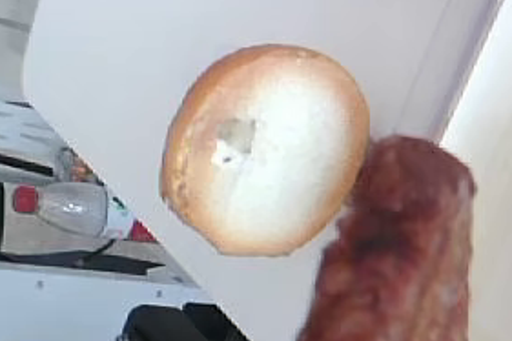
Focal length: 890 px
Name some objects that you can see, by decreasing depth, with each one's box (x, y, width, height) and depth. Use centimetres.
- plastic bottle: [13, 182, 142, 61]; 112.8 cm
- bread bun: [160, 46, 210, 209]; 37.7 cm

